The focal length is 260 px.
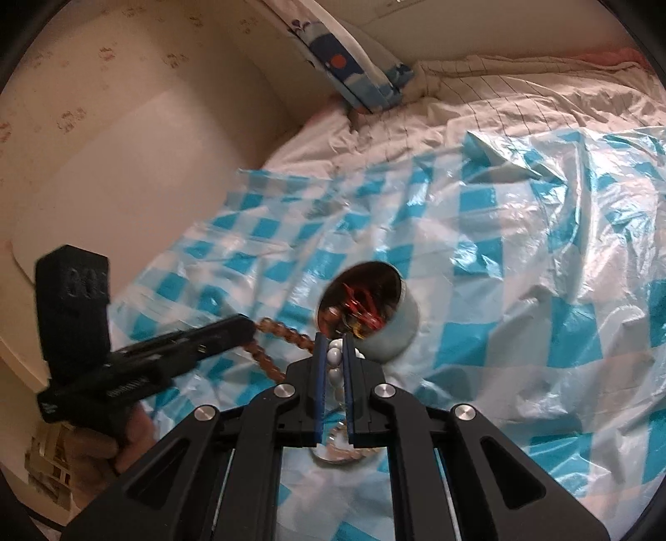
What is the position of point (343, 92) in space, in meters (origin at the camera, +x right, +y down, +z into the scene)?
(0.032, -0.661, 0.728)

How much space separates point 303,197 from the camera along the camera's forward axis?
60.0 centimetres

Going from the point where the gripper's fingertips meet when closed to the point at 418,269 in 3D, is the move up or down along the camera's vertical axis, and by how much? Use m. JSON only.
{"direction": "up", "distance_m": 0.049}

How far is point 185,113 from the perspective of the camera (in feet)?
2.34

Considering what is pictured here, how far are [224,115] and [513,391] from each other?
1.19m

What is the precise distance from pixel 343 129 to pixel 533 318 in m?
0.78

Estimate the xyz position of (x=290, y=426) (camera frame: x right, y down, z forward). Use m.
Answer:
(-0.013, 0.043, 0.065)

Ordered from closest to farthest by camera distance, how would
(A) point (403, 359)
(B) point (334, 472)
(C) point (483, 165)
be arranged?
(B) point (334, 472) → (A) point (403, 359) → (C) point (483, 165)

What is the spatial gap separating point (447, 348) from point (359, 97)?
87.4cm

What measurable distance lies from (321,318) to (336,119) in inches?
29.47

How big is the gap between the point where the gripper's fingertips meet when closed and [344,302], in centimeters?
15.2

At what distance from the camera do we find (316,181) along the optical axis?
63.2 cm

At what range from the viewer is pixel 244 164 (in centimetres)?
91.9

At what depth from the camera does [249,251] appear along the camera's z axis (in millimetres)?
516

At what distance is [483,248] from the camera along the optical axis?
24.9 centimetres

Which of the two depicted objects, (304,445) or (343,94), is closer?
(304,445)

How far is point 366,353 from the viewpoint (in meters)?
0.23

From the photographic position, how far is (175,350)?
11.8 cm

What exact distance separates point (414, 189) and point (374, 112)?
1.784 ft

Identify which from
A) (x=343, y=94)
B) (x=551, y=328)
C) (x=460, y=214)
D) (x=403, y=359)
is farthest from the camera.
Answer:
(x=343, y=94)

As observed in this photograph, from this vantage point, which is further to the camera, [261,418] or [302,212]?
[302,212]

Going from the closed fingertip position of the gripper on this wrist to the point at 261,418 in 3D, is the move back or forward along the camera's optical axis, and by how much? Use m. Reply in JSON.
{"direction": "back", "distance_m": 0.065}

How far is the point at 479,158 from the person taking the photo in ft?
1.17

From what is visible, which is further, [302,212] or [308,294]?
[302,212]

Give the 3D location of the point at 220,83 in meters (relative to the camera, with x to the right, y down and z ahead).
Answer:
(-0.506, -0.869, 0.804)

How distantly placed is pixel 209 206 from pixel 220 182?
110 mm

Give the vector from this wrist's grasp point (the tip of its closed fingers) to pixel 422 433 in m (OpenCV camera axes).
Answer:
(0.023, 0.006, -0.071)
